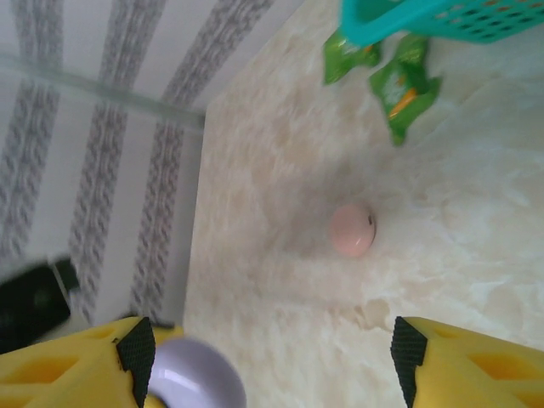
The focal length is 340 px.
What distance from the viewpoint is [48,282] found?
7.39 inches

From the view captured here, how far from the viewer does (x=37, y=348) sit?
71mm

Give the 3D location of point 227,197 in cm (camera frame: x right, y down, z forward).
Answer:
(-8.2, -1.8, 61.0)

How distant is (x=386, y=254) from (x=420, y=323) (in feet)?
0.703

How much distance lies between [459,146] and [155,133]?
2.298 feet

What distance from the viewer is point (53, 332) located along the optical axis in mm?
188

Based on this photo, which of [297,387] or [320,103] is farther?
[320,103]

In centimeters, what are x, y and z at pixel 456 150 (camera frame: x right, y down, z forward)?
(13.8, -4.2, 24.8)

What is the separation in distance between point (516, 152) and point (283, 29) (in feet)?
1.389

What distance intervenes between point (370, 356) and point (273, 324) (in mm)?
157

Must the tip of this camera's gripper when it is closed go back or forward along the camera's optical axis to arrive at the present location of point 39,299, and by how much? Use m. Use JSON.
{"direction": "forward", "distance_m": 0.090}

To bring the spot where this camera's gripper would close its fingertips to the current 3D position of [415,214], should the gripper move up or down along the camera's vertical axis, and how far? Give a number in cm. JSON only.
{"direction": "up", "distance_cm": 3.0}

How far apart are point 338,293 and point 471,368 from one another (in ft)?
0.897

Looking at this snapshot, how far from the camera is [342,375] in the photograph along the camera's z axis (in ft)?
1.011

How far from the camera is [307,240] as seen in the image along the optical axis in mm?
387

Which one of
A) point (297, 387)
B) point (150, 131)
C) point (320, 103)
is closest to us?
point (297, 387)

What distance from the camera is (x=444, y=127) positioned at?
0.260 metres

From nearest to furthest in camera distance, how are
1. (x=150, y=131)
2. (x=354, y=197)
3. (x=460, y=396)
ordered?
(x=460, y=396)
(x=354, y=197)
(x=150, y=131)

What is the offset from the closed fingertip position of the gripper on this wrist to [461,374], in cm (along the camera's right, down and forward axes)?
(3.5, -0.4, -3.1)

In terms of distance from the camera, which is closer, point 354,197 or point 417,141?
point 417,141

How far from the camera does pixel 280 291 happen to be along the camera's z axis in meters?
0.416

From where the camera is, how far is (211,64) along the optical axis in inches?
25.41

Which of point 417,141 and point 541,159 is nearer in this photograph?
point 541,159

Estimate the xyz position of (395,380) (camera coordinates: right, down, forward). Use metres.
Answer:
(0.097, 0.136, 0.260)

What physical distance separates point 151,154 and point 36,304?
645 mm

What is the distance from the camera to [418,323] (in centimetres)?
8.3

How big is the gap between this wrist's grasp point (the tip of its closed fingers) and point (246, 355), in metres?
0.404
